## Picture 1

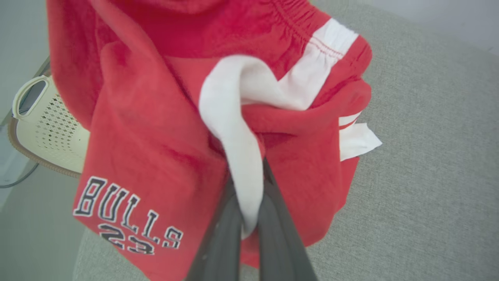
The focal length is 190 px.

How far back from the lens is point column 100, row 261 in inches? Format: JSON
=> {"estimate_in": 6.4}
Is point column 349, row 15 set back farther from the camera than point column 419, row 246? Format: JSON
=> {"estimate": true}
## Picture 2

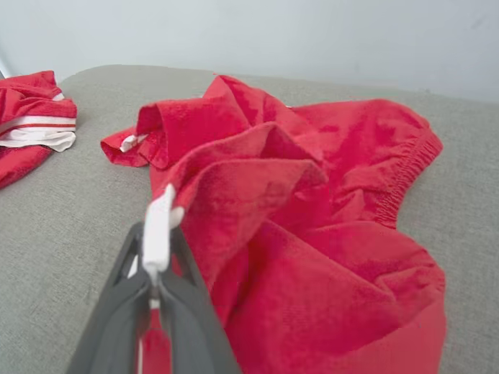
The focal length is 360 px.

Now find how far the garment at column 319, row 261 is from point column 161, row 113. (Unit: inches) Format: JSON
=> {"estimate_in": 4.9}
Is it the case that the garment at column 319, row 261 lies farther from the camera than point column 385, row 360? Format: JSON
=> {"estimate": true}
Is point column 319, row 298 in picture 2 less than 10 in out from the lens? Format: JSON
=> {"estimate": true}
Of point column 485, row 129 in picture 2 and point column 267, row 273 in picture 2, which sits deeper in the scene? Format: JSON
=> {"estimate": "point column 485, row 129 in picture 2"}
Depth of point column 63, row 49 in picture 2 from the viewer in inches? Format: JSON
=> {"estimate_in": 29.7}
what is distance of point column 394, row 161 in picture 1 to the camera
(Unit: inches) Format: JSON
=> {"estimate_in": 6.3}
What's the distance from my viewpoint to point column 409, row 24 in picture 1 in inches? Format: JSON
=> {"estimate_in": 7.9}
